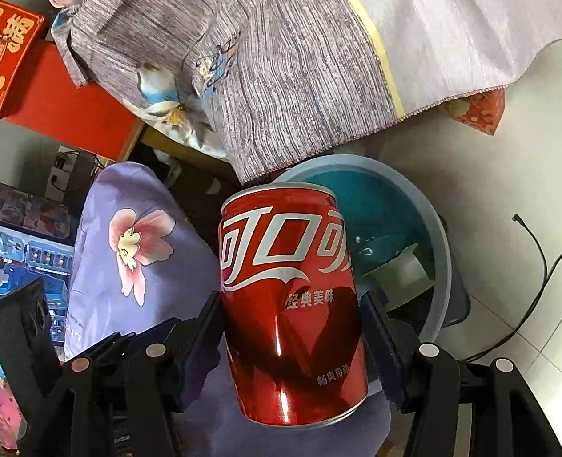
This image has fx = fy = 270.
In the depth comparison of the spot at (x=487, y=350) and the spot at (x=283, y=161), the closer one is the spot at (x=283, y=161).
The offset in depth of the spot at (x=180, y=37) relative to the spot at (x=451, y=80) is 15.9 cm.
Of the two, the spot at (x=380, y=433) and the spot at (x=289, y=159), the one nearest the camera is the spot at (x=380, y=433).
The spot at (x=230, y=426) is at a depth of 18.1 cm.
